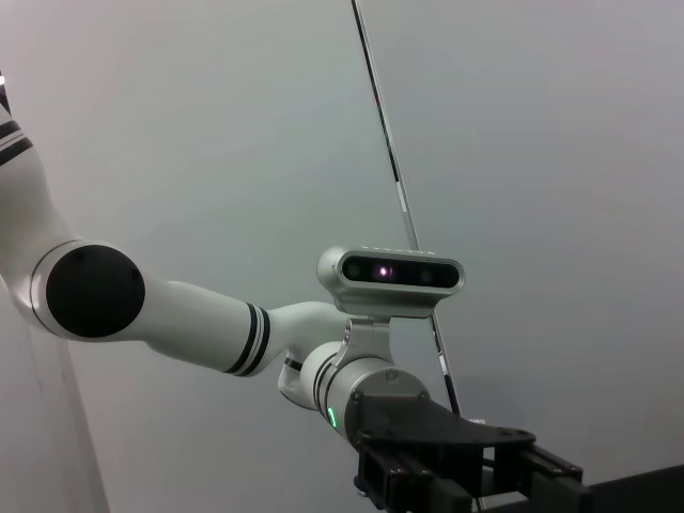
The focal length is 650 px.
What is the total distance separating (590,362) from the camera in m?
0.607

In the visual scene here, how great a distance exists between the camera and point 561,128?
60.6 centimetres

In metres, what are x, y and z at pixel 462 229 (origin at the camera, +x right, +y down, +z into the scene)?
(0.104, -0.027, 0.595)

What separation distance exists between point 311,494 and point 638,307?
1.148ft

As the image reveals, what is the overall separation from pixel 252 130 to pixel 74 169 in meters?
0.159

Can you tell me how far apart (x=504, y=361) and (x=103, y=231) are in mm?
380

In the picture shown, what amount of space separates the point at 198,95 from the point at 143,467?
0.335 metres

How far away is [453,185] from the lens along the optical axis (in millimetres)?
595

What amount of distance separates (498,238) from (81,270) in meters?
0.371

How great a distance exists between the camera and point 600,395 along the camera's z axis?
0.607 meters

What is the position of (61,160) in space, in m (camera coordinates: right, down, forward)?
(-0.253, -0.085, 0.573)

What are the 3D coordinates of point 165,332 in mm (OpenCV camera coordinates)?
(-116, 47, 411)

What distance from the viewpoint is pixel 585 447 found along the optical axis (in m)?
0.603

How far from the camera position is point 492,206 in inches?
23.57

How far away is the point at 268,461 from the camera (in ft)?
1.932

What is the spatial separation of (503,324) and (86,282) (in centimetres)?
37.4

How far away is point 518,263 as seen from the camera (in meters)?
0.601

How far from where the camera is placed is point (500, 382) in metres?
0.597
